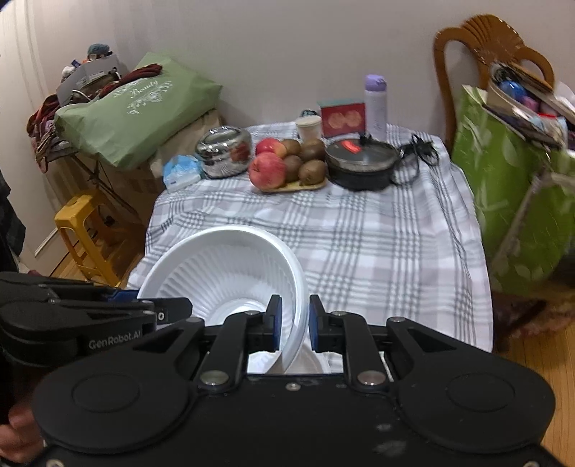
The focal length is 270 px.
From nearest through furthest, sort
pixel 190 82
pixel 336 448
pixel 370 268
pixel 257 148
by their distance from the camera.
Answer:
pixel 336 448
pixel 370 268
pixel 257 148
pixel 190 82

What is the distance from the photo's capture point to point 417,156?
54.8 cm

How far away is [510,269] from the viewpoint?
0.403 meters

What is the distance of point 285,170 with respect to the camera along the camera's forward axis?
1.836 ft

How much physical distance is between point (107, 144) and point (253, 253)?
2.220 ft

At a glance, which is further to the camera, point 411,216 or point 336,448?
point 411,216

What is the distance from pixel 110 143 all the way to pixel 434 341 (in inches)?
31.62

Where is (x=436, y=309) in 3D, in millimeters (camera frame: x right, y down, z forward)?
(191, 99, 319)

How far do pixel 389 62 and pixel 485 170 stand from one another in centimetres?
53.7

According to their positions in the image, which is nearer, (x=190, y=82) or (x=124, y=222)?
(x=190, y=82)

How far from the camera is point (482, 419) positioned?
0.035 metres

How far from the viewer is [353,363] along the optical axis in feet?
0.205

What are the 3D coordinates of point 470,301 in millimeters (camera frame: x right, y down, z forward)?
(262, 98, 330)

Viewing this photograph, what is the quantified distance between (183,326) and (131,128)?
2.507 ft

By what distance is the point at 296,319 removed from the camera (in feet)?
0.425

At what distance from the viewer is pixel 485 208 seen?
38.9 cm

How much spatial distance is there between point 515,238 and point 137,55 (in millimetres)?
1455

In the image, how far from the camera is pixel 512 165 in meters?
0.306

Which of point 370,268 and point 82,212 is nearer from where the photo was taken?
point 370,268

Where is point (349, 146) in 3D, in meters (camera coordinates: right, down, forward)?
(0.115, -0.192, 0.537)

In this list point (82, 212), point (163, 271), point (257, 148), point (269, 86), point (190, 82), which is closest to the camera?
point (163, 271)

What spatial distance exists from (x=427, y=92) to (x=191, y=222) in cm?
81.1

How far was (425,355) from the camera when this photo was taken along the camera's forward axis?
62 mm
